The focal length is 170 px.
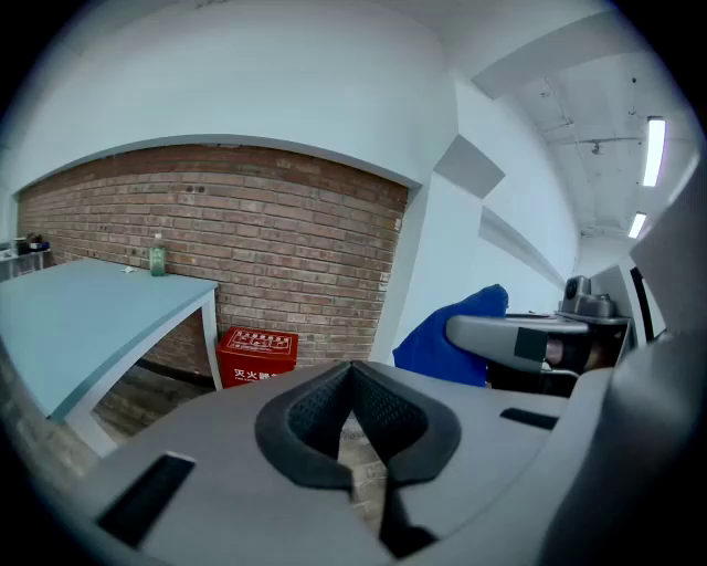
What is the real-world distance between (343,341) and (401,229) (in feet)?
2.46

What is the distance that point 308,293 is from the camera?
86.4 centimetres

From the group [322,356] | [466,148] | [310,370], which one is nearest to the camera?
[310,370]

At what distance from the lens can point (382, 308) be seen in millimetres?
1009

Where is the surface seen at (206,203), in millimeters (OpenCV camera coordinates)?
(-713, -378, 619)

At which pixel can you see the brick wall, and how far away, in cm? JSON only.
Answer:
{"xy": [277, 242], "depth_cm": 76.6}

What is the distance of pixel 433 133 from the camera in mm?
666

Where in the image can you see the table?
(88, 321)

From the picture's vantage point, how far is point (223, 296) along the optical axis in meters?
0.74

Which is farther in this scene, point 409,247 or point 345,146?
point 409,247

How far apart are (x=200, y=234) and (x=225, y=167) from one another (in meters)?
0.35

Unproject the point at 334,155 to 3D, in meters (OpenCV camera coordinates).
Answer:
(-0.080, -0.564, 0.643)

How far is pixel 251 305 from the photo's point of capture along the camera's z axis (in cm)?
79.4

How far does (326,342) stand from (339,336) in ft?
0.28

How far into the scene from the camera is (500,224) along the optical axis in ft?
3.34

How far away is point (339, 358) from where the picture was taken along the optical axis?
1.01m

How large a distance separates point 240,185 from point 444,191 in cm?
101.0

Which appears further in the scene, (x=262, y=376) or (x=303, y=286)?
(x=303, y=286)

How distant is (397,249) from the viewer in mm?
934

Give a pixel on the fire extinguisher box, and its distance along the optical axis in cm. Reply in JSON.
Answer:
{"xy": [256, 356], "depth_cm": 61.9}
